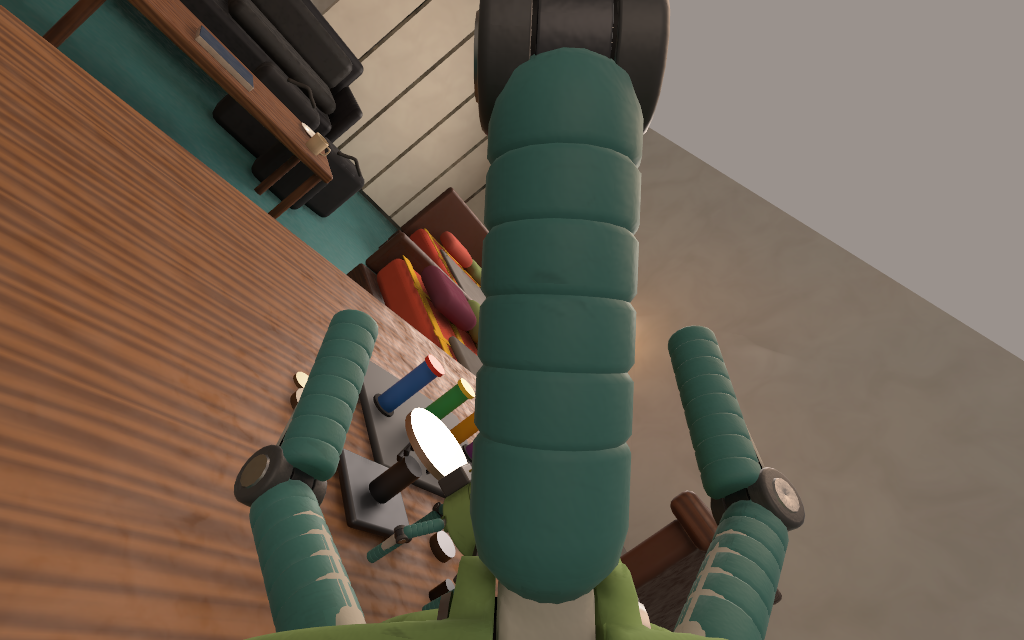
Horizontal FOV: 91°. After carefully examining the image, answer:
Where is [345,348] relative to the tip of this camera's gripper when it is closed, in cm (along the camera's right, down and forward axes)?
(-4.9, 2.5, 0.5)

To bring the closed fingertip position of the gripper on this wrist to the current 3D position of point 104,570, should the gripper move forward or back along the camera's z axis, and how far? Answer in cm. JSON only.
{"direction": "forward", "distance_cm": 23.7}

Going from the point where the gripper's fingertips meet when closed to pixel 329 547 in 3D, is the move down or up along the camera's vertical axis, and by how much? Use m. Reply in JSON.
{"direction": "down", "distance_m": 0.062}

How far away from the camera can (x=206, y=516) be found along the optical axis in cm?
46.6

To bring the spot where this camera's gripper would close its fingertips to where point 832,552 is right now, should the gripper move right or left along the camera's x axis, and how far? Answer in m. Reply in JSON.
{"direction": "right", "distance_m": 2.053}

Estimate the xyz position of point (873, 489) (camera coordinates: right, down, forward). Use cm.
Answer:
(236.4, 110.9, 327.7)

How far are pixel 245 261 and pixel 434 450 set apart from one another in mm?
476

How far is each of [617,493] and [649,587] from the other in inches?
67.65

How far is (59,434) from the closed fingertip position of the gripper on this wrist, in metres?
0.470

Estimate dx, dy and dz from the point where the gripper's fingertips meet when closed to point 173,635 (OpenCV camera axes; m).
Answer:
(-0.259, 0.255, 0.247)

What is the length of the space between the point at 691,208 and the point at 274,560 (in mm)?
5580

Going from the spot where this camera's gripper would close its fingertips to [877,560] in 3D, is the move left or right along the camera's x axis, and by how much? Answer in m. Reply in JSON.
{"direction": "right", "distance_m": 2.250}

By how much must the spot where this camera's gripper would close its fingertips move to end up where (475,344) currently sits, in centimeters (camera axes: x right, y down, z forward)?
(-23.9, 17.4, 308.4)

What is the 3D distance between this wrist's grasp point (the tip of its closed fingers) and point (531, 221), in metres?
0.091

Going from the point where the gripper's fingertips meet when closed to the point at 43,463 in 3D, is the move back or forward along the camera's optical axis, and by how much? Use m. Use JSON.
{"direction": "forward", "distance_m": 0.249}

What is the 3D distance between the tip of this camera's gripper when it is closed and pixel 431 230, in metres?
5.091

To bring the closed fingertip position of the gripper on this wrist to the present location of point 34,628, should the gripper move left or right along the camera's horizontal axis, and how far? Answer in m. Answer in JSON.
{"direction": "left", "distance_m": 0.303}

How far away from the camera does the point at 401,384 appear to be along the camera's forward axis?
34.14 inches

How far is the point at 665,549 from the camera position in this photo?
4.800 feet

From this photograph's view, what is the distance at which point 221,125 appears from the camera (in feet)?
11.347
